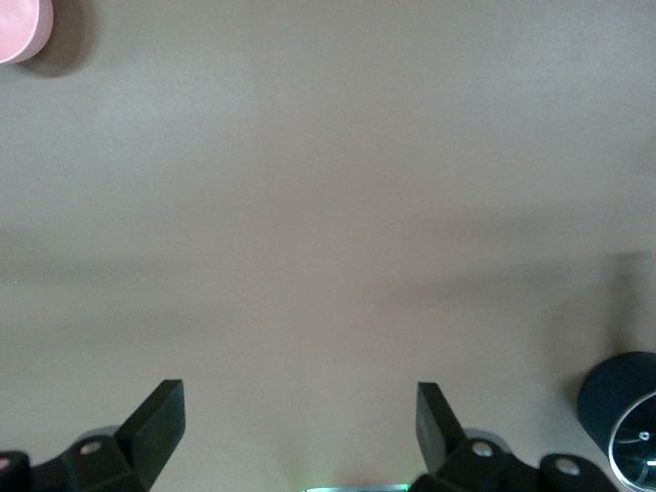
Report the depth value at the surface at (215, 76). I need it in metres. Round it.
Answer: 0.47
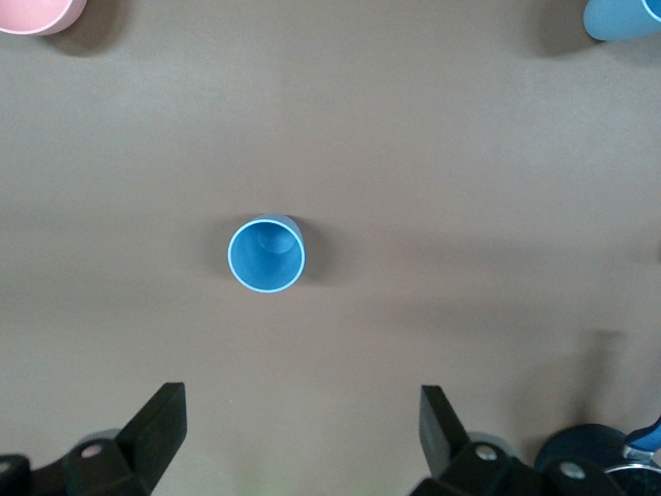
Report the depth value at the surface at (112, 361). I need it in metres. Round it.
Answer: 0.56
